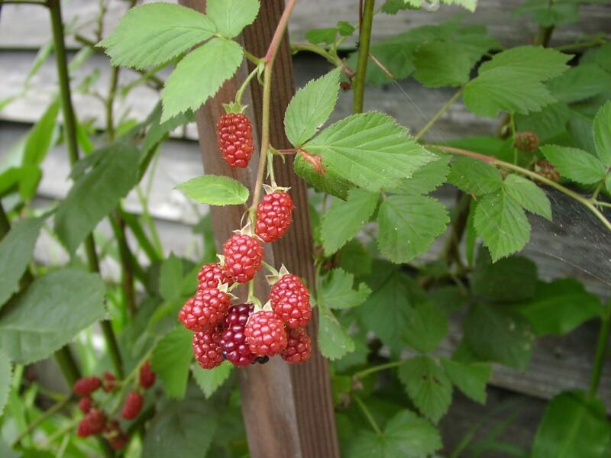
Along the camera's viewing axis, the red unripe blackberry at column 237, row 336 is 0.359 meters out.
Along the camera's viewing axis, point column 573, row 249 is 0.498 meters out.
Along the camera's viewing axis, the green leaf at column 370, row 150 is 0.365 meters out.
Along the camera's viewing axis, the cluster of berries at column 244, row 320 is 0.361 meters out.
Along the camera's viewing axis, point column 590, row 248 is 0.481 meters out.
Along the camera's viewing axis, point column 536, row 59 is 0.483 meters out.
